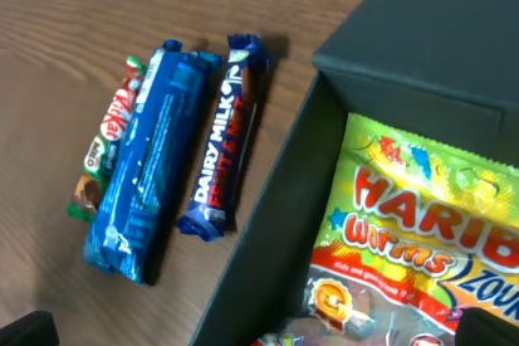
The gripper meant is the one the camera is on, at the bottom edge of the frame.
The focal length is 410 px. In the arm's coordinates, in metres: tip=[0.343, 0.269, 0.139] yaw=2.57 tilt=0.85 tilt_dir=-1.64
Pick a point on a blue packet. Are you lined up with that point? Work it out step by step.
Blue packet: pixel (180, 69)
Where the gripper would land if it went straight down: (372, 328)
Offset right in the picture ≈ -0.116 m
Offset up in the picture ≈ 0.169 m
Picture right, in the arm's axes = (cos(yaw), sin(yaw)) = (cos(2.57), sin(2.57)) = (-0.841, 0.541)
Picture up, in the arm's axes = (-sin(yaw), cos(yaw)) = (-0.541, -0.841)
Move = offset right · picture right + offset up · picture up = -0.116 · (-0.841, 0.541) + 0.169 · (-0.541, -0.841) = (0.006, -0.205) m
Goal = tip + move = (0.343, 0.269) + (0.006, -0.205) = (0.349, 0.064) m
Length of the move = √(0.006² + (-0.205)²) = 0.205 m
Lined up (within 0.02 m)? 0.205 ≥ 0.02, so no
